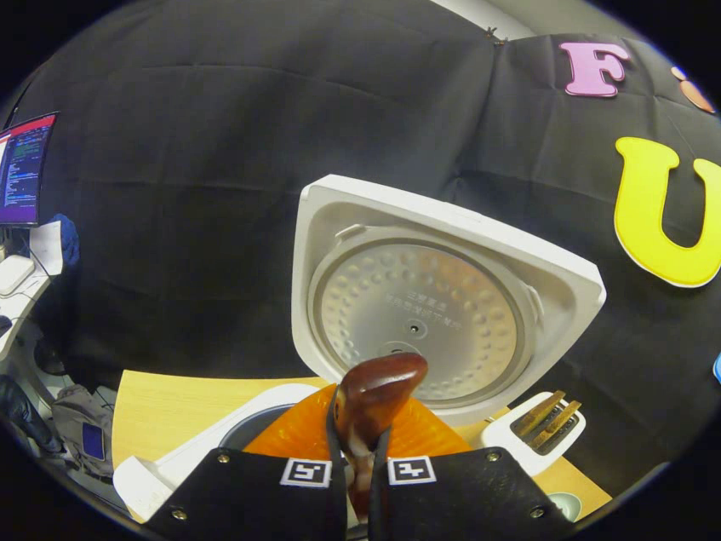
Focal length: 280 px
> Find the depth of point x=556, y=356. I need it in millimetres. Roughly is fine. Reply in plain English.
It's 145 millimeters away.
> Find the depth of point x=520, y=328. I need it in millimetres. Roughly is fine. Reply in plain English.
It's 160 millimeters away.
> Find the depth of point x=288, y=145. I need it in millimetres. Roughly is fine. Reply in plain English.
It's 707 millimeters away.
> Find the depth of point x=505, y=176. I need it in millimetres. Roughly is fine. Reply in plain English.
It's 552 millimeters away.
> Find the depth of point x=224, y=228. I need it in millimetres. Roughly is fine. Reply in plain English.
It's 744 millimeters away.
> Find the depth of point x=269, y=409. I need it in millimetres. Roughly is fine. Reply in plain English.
It's 213 millimeters away.
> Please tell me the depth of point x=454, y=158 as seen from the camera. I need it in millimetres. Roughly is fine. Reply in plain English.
744 millimeters.
